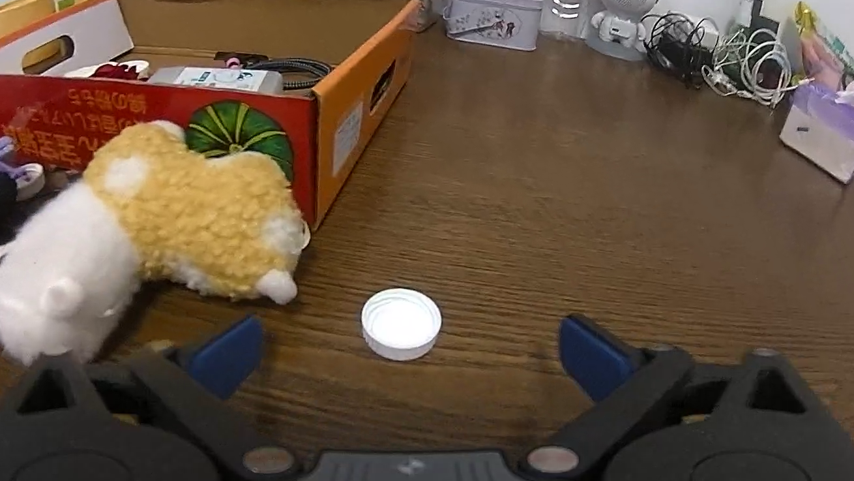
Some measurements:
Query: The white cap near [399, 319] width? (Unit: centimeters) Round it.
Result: ~3 cm
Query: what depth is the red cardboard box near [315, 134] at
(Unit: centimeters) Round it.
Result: ~20 cm
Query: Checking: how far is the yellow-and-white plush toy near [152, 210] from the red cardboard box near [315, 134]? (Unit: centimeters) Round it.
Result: ~8 cm
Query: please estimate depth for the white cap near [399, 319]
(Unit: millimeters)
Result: ~180 mm
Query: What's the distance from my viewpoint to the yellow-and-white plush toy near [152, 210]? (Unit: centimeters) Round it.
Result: ~16 cm
